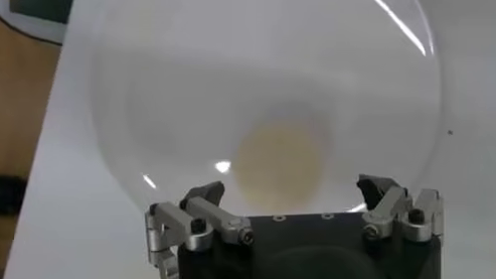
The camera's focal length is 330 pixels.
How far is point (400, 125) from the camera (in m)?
0.315
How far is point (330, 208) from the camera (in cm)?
31.0
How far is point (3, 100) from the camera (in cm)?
100.2
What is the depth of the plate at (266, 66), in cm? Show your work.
Real size ≈ 32.0 cm
Opposite edges: (92, 65), (438, 65)
Size in pixels = 438 - 92 = 346 px
Distance = focal length * real size / size in pixels = 330 * 32.0 / 346 = 30.5 cm
